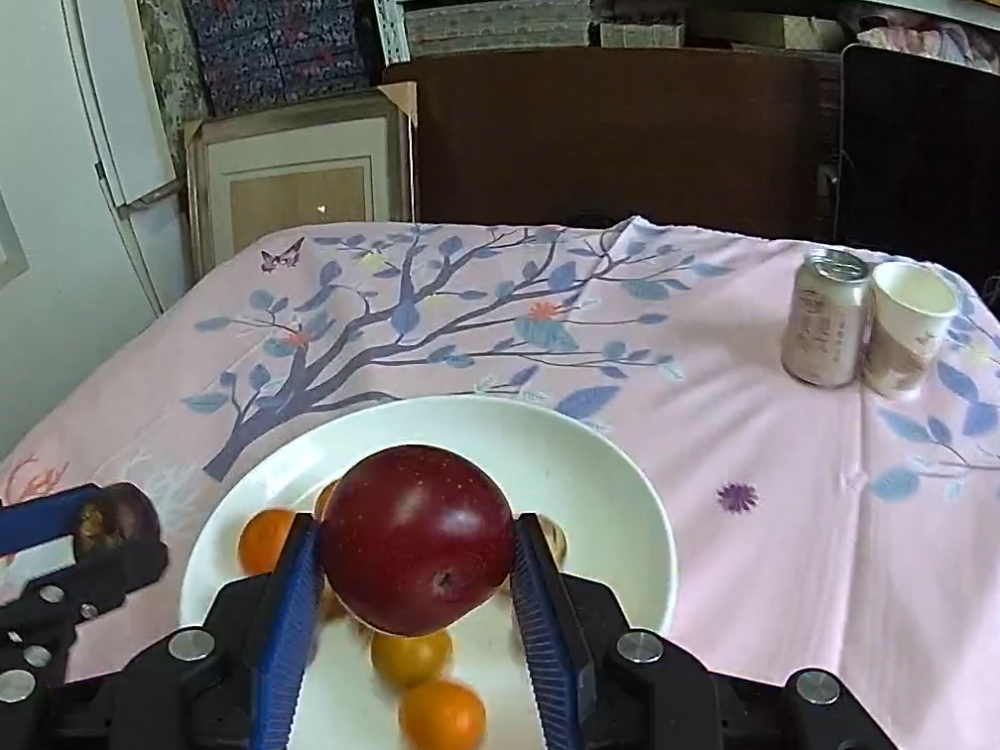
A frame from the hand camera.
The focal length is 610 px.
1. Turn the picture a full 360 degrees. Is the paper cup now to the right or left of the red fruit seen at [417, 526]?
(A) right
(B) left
(A)
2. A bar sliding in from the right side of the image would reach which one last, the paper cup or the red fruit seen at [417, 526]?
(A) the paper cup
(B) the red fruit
(B)
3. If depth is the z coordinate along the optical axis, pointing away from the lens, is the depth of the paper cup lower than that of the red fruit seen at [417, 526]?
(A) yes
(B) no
(B)
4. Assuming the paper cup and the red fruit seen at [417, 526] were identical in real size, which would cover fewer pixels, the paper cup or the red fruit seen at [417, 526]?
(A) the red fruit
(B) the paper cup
(B)
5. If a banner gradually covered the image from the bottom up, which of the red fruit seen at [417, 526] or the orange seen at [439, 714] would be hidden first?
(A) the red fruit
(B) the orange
(B)
